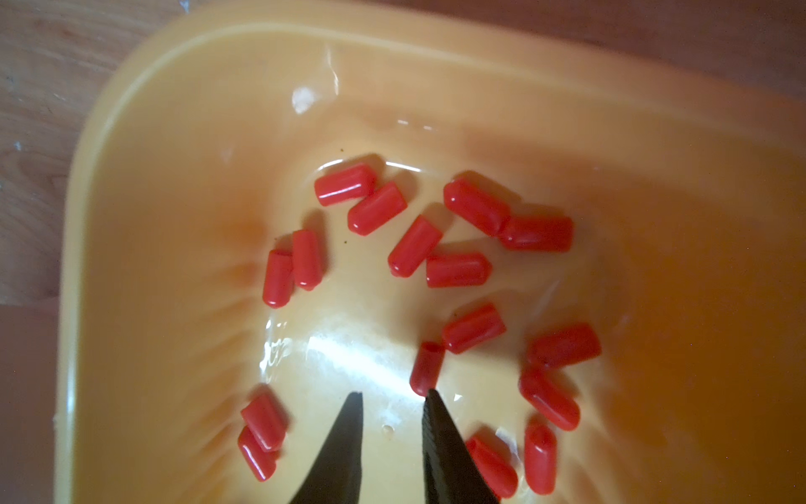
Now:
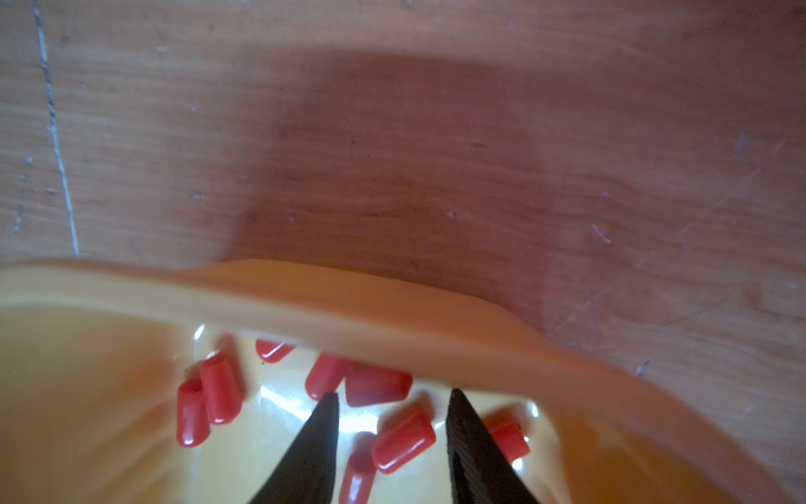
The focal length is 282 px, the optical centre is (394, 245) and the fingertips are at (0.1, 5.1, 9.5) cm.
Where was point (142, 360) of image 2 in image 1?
[245, 212]
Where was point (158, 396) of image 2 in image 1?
[251, 255]
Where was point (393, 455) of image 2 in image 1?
[459, 338]
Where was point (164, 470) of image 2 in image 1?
[242, 328]
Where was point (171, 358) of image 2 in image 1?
[266, 221]
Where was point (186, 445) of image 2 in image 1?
[269, 305]
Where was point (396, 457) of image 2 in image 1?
[462, 342]
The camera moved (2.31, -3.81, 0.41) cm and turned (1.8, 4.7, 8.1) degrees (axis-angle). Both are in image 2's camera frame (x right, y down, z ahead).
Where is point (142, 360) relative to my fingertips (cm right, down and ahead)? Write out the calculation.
Match in image 1: (245, 212)
Lens distortion: small, but non-square pixels can throw off triangulation
Depth by eye ≈ 9.9 cm
Right of the camera ≈ -8.9 cm
Down from the camera ≈ 3.8 cm
Offset = (right, down, depth) - fingertips = (-8.9, 3.8, 9.9) - (0.1, 5.1, 9.5) = (-9.0, -1.3, 0.4) cm
Is that point where the fingertips would close? no
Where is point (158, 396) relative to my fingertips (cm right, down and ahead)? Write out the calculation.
Match in image 1: (251, 255)
Lens distortion: small, but non-square pixels can throw off triangulation
Depth by eye ≈ 10.8 cm
Right of the camera ≈ -9.0 cm
Down from the camera ≈ 5.4 cm
Offset = (right, down, depth) - fingertips = (-9.0, 5.4, 10.8) - (0.1, 5.1, 9.5) = (-9.1, 0.3, 1.3) cm
Is that point where the fingertips would close? no
